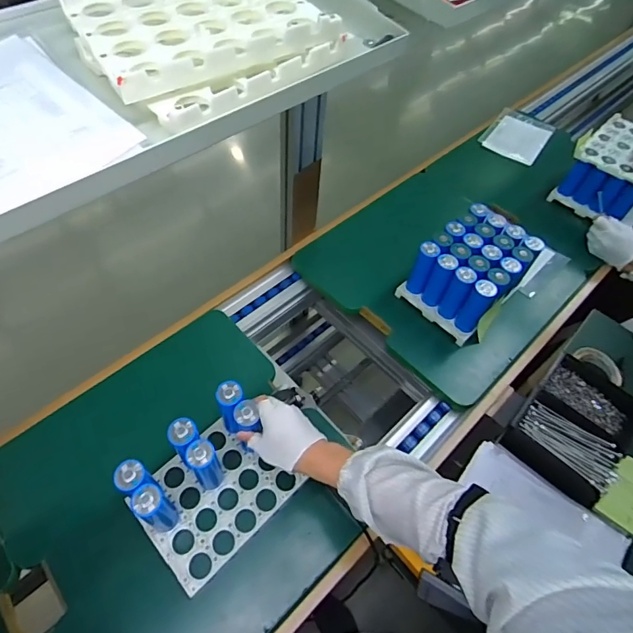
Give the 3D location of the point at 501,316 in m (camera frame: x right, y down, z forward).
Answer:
(0.394, -0.002, 0.966)

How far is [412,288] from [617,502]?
1.665 feet

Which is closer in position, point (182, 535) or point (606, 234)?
point (182, 535)

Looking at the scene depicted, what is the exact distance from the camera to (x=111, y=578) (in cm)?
68.2

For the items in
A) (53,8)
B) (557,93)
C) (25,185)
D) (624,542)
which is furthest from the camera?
(557,93)

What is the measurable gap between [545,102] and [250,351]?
1.55m

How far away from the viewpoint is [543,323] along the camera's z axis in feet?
3.32

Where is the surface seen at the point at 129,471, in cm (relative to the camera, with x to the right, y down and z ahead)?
(-25.6, 20.9, 60.2)

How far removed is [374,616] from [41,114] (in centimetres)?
147.5

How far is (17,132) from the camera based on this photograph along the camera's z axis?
1.228ft

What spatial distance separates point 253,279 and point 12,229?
0.72 meters

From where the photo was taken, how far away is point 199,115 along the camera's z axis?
0.38 meters

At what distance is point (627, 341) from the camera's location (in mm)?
992

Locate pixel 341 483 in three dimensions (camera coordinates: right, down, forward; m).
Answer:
(0.030, 0.211, 0.579)

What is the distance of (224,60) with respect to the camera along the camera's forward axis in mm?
393

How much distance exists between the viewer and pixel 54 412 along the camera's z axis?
81.6cm

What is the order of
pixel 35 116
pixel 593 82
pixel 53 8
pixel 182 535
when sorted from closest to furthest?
pixel 35 116 < pixel 53 8 < pixel 182 535 < pixel 593 82

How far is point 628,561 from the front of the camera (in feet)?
2.45

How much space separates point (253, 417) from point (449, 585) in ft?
1.04

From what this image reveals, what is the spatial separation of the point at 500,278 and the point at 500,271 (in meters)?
0.02

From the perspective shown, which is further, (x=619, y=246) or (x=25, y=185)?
(x=619, y=246)

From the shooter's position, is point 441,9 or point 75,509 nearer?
point 441,9

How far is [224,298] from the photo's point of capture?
1.02 metres
